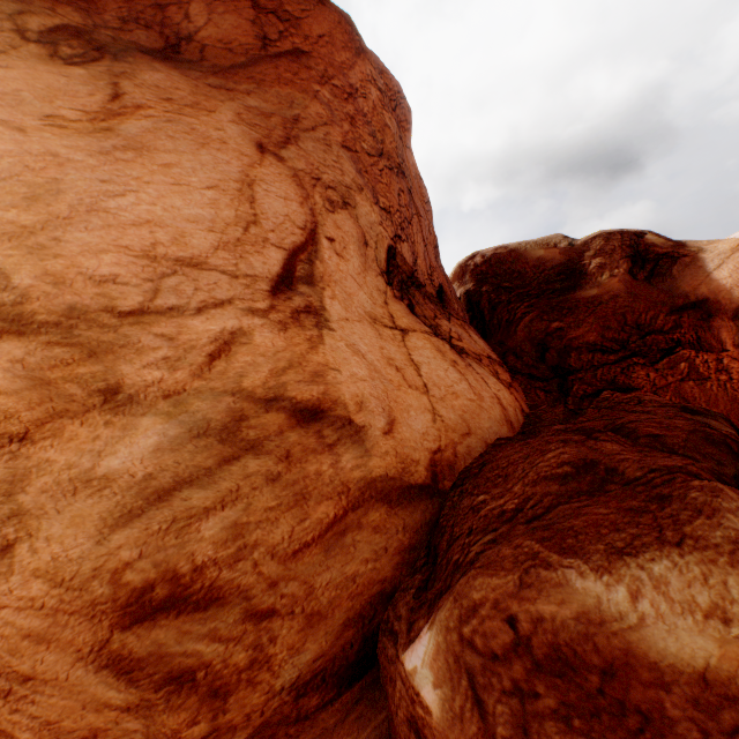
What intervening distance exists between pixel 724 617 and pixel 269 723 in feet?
18.0

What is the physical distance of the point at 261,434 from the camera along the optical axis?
212 inches

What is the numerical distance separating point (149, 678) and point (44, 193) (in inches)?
259

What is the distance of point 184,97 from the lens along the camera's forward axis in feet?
24.0

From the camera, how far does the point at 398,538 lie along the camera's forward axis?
5.48 meters

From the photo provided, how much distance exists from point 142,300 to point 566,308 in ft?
59.1

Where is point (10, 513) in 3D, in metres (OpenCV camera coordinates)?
(-4.37, 1.75, 4.51)

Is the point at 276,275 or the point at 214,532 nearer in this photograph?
the point at 214,532

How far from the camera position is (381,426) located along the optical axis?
6012 millimetres

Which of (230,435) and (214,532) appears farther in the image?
(230,435)

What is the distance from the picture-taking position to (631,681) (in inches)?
121

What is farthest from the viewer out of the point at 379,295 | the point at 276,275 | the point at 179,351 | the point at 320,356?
the point at 379,295

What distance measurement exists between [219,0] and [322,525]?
12390mm

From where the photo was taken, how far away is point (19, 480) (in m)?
4.54

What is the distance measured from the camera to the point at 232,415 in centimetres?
537

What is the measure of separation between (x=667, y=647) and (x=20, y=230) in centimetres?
827

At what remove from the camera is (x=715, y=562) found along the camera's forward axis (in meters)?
2.99

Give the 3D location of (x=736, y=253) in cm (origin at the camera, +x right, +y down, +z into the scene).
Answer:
(1524, -482, 1536)

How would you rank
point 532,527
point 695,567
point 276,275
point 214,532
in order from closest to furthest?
point 695,567
point 532,527
point 214,532
point 276,275

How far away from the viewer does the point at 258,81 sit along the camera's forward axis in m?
8.78

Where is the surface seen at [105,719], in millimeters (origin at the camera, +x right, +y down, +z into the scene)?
(-3308, 4394, 4633)

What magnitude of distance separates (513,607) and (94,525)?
4.73 metres
